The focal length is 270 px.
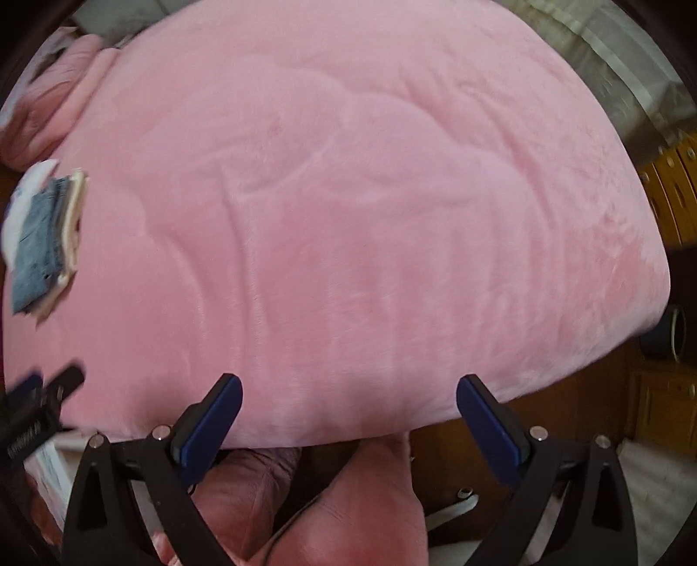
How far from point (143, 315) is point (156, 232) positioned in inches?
4.80

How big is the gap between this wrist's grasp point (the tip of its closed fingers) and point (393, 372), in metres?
0.16

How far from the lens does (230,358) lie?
0.29 m

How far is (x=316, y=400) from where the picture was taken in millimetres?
279

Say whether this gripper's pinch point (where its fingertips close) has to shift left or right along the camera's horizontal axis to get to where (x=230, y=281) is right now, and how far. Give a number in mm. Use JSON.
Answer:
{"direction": "left", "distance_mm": 143}

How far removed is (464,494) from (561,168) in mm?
985

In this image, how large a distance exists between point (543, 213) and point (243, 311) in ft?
1.32

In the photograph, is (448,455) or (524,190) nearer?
(524,190)

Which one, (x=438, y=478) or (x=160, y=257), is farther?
(x=438, y=478)

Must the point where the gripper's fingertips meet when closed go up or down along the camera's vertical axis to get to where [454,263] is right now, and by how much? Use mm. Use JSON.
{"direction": "up", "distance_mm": 78}

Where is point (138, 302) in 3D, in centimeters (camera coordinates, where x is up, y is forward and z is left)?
(-0.3, 30.3, 30.9)

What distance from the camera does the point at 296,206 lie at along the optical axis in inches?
11.74

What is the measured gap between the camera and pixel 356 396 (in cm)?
27.6

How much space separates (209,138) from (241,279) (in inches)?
9.67

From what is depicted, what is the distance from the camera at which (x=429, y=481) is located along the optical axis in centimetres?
75.0

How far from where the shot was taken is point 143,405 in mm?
290

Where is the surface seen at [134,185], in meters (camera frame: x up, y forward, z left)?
(0.204, 0.324, 0.380)

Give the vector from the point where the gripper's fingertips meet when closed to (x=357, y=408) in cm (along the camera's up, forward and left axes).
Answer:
(-7.9, 14.6, -0.6)

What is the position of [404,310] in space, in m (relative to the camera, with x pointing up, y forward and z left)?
(-0.010, 0.279, -0.056)

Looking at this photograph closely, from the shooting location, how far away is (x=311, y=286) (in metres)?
0.29

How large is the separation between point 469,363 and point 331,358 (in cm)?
15.1

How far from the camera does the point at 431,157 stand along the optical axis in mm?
292

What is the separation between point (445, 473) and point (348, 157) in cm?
95.8

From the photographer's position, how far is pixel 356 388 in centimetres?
27.7

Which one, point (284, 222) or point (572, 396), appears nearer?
point (284, 222)
